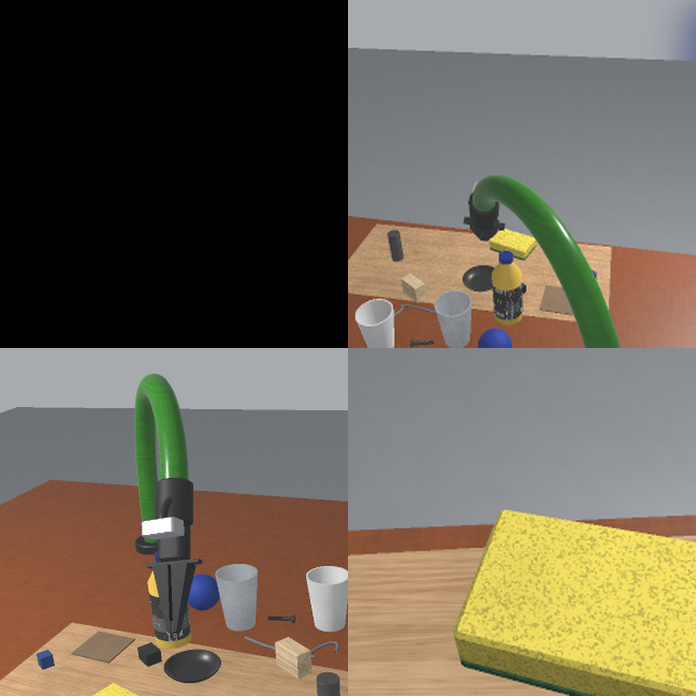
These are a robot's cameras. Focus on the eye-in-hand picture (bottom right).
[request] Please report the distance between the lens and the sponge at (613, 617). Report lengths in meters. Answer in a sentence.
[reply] The z-distance from the camera to the sponge at (613, 617) is 0.241 m.
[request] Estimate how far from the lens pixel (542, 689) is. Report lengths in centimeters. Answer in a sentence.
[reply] Pixel (542, 689) sits 25.4 cm from the camera.
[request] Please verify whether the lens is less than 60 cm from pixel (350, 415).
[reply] No
